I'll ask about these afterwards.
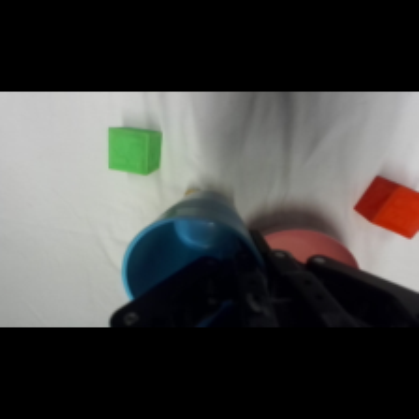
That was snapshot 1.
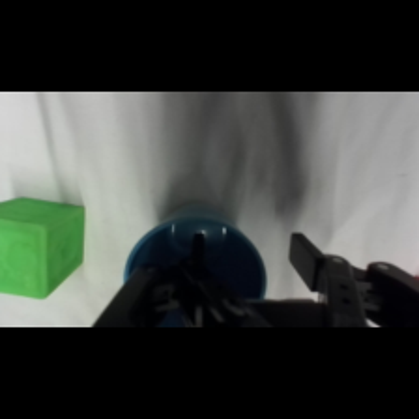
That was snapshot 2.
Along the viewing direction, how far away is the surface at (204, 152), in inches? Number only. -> 7.4
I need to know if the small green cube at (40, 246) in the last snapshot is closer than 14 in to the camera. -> Yes
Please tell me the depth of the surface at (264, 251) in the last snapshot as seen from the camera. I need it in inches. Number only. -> 8.2
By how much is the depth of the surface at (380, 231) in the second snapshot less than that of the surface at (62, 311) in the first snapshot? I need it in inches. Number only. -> 11.8
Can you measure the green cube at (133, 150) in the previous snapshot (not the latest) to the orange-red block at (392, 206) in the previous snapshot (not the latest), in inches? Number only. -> 13.3
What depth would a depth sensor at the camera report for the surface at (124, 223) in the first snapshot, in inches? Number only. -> 15.9
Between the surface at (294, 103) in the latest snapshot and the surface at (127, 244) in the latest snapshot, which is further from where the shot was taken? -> surface at (127, 244) in the latest snapshot
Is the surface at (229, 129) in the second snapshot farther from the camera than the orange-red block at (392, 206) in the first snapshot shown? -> No
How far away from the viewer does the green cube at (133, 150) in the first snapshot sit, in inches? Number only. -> 12.0
